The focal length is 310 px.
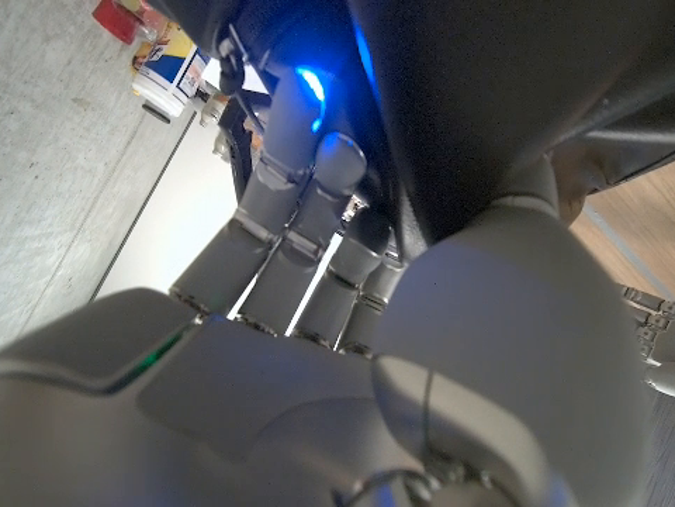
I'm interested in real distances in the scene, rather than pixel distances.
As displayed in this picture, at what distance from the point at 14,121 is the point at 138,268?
5.431 ft

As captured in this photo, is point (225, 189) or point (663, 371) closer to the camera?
point (663, 371)

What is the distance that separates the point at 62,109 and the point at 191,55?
39.5 cm

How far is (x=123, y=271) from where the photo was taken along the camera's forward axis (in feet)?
7.29

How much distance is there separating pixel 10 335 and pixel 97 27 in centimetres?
116.3

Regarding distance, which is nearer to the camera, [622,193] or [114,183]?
[622,193]

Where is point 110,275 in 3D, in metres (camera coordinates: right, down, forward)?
(-1.494, 0.137, 2.206)

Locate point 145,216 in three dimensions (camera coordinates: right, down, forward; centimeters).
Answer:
(-126.9, -22.7, 220.9)

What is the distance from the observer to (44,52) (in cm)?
73.2

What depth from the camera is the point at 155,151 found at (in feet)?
5.97

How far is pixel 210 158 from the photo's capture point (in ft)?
7.43

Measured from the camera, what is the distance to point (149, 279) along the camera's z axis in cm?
226.9

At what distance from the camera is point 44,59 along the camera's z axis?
74.2cm

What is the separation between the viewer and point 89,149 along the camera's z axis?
1135 mm

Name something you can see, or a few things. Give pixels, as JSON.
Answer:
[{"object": "dark backpack", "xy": [484, 85]}]

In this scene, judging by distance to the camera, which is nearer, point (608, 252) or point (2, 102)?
point (608, 252)

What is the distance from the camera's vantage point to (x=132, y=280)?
7.368 ft

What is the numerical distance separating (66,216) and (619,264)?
1695 millimetres
